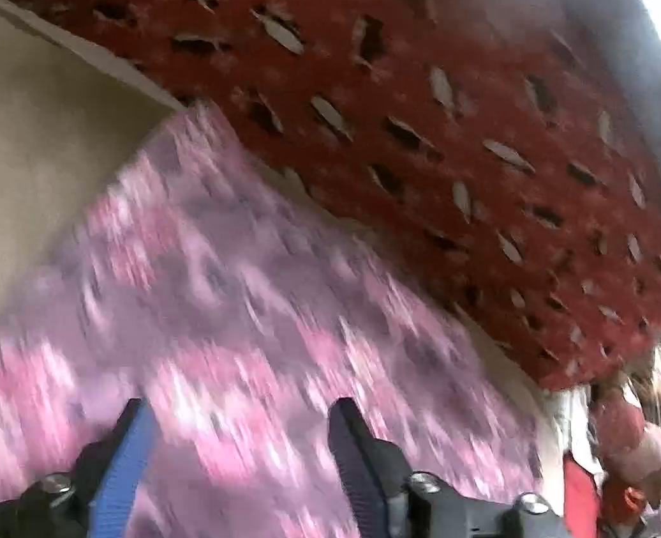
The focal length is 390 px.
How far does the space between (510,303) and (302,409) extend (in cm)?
38.8

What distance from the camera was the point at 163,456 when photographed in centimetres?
12.0

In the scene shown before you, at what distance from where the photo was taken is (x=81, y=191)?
0.16 meters

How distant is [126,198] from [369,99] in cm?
23.2

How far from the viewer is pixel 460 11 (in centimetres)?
25.2

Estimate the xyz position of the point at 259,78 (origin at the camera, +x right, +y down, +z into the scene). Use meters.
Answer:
(-0.053, -0.164, 0.307)

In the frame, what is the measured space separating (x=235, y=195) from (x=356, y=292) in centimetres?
8.9

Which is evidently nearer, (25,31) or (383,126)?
(25,31)

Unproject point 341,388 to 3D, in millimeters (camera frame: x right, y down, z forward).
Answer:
(7, 60, 195)

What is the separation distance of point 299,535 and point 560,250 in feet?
1.34

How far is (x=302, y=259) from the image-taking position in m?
0.21

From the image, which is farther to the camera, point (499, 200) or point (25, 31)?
point (499, 200)

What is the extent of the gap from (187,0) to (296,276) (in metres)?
0.25

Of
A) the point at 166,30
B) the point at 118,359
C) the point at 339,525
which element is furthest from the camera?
the point at 166,30

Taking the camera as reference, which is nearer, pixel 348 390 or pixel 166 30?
pixel 348 390

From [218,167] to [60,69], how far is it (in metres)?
0.14

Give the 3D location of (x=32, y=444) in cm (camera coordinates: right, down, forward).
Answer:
(-9.2, 5.5, 8.8)

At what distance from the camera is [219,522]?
0.402 feet

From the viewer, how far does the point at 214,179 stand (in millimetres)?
197

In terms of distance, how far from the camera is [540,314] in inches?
18.82

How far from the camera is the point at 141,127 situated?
21.3cm

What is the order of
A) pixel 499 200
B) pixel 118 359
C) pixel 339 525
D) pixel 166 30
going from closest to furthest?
pixel 118 359 < pixel 339 525 < pixel 166 30 < pixel 499 200

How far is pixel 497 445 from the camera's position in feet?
0.96
